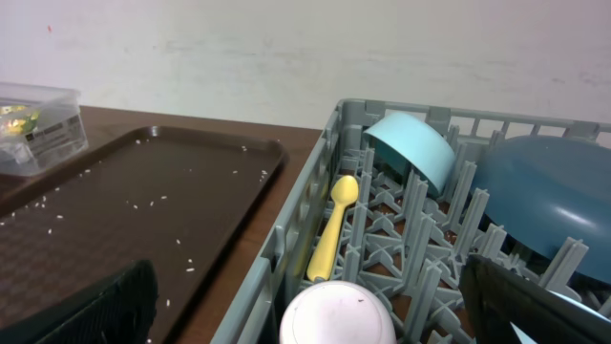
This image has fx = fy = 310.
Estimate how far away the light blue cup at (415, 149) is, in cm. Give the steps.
True size ≈ 10.0 cm
Endpoints: (374, 124), (450, 171)
Size in pixels = √((450 - 374)² + (171 - 124)²) = 89 px
Distance = focal length × true size / size in pixels = 310 × 10.0 / 89 = 34.8 cm
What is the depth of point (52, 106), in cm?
45.5
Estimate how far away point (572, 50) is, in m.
0.469
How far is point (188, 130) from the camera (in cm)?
56.9
